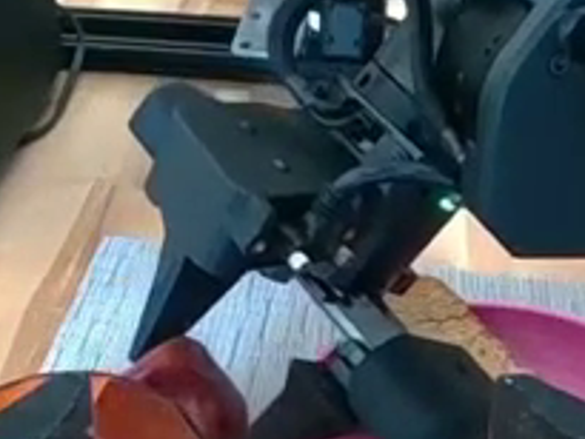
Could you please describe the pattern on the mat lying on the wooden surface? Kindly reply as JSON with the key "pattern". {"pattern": "fine streaky lines"}
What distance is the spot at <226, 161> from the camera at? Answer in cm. Close to 27 centimetres.
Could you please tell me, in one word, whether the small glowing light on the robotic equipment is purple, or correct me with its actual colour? Green
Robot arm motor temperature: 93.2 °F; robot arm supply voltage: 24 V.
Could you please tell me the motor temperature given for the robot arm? 93.2 °F
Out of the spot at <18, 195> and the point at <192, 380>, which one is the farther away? My answer is the spot at <18, 195>.
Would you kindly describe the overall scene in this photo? Dark robotic equipment with cables and angular jaws fills much of the view above a wooden surface. A woven-looking mat lies beneath it, with a rounded red object near the bottom and a bright pink item at the right. Parts of another gripper appear along the bottom edge.
